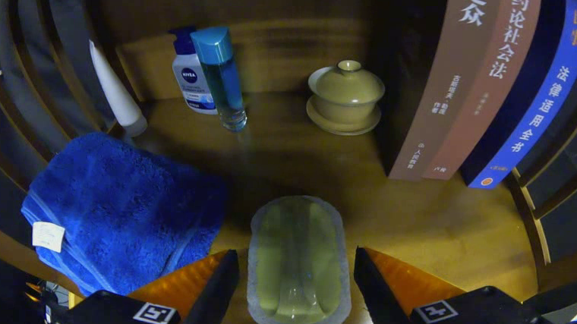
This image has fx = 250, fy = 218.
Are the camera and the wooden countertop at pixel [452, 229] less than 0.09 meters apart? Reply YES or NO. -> NO
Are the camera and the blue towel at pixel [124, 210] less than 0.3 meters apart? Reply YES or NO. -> YES
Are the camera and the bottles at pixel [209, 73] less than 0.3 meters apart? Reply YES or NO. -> YES
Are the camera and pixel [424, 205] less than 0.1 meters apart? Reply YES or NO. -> NO
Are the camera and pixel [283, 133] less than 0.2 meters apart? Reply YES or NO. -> NO
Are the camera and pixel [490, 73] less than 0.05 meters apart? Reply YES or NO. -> NO
